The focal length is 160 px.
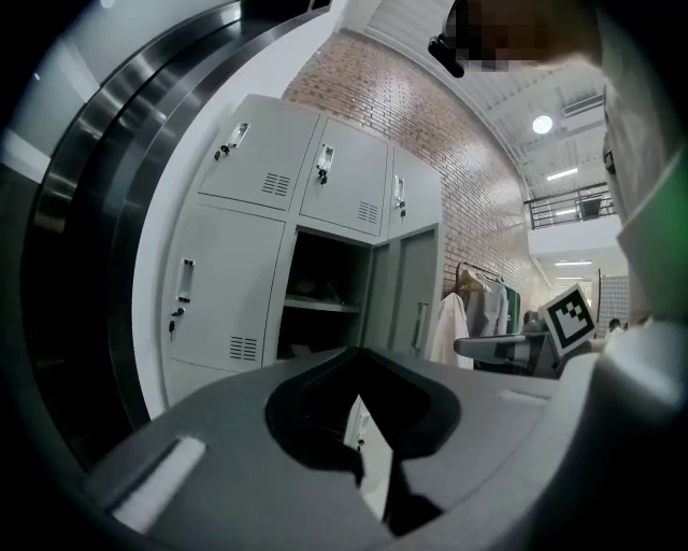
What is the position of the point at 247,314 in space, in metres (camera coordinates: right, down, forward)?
(-0.223, 0.108, 0.339)

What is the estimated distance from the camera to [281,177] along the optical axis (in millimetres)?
388

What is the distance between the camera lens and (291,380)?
0.062 metres

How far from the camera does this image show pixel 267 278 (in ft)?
1.185

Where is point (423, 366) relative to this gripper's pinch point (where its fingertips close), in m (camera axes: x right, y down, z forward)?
(0.033, -0.002, -0.038)

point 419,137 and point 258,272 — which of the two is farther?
point 419,137

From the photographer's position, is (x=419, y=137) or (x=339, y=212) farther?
(x=419, y=137)

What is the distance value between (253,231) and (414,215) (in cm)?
52.6

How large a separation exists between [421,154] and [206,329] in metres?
1.694

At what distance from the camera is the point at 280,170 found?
1.271 feet

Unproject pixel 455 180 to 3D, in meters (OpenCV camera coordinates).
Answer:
(1.060, -0.839, 1.253)

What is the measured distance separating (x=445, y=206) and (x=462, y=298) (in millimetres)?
744

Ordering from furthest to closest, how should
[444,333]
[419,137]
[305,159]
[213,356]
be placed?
[419,137] > [444,333] > [305,159] > [213,356]

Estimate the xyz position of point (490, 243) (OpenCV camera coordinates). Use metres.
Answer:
(1.606, -0.270, 1.407)

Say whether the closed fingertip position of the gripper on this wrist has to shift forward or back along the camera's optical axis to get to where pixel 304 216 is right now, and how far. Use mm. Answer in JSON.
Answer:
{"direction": "forward", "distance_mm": 297}

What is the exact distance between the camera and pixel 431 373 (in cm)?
6.3

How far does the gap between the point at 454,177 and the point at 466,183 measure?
0.712 feet

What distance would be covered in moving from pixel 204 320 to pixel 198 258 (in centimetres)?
14.1

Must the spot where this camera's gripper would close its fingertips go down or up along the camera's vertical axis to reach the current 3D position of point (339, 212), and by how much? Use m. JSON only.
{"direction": "up", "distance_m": 0.212}

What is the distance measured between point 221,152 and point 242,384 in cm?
53.8

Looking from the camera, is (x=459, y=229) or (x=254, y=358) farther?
(x=459, y=229)

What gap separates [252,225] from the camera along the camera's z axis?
35.4 centimetres

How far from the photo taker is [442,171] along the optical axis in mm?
1194

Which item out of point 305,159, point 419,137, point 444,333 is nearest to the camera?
point 305,159

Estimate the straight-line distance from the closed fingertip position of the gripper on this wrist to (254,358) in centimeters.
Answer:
36.1

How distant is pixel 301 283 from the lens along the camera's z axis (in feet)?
1.678

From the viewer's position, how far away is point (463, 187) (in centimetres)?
129.6
